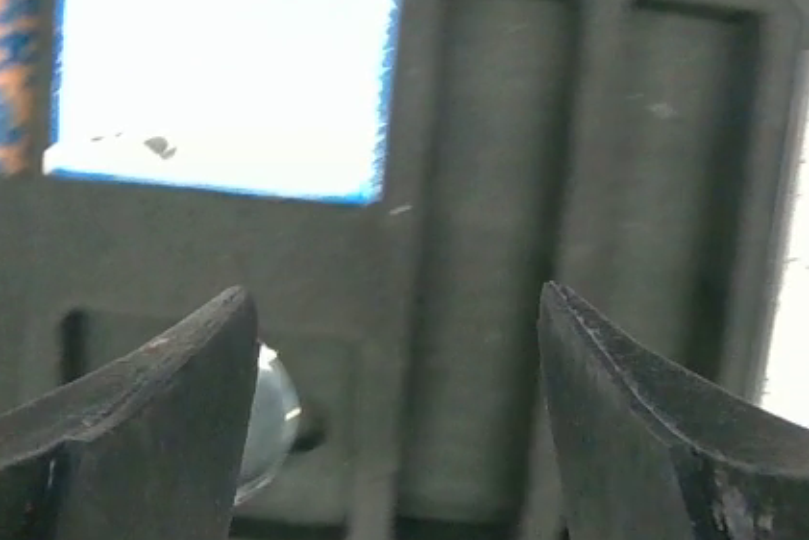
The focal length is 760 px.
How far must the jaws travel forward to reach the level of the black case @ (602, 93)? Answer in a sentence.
Along where the gripper points, the separation between its tips and the black case @ (602, 93) is 8.0 centimeters.
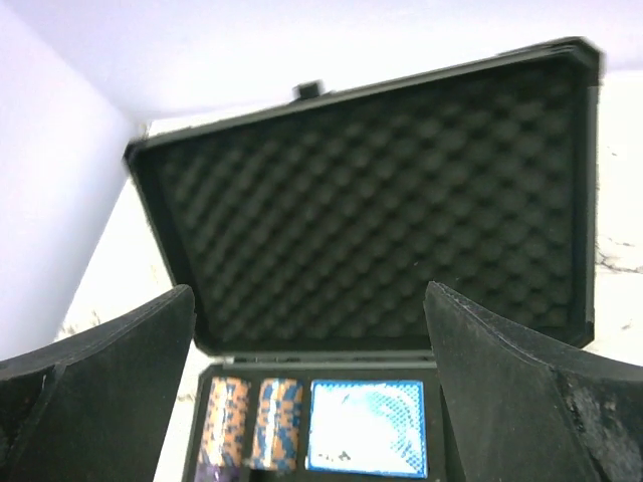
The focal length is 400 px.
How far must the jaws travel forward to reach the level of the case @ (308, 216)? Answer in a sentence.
Along where the gripper points, the separation between its tips and the case @ (308, 216) is 13.9 centimeters.
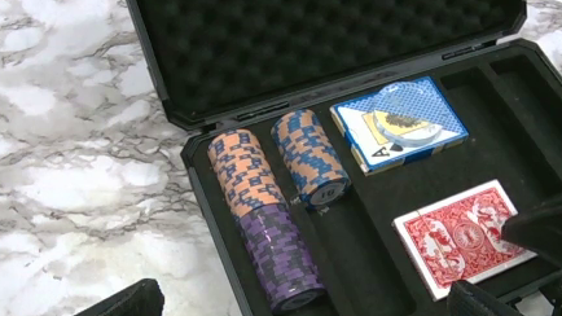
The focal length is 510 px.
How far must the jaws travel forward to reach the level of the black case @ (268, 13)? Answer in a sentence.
Along where the gripper points, the separation between its tips and the black case @ (268, 13) is 30.4 centimeters.
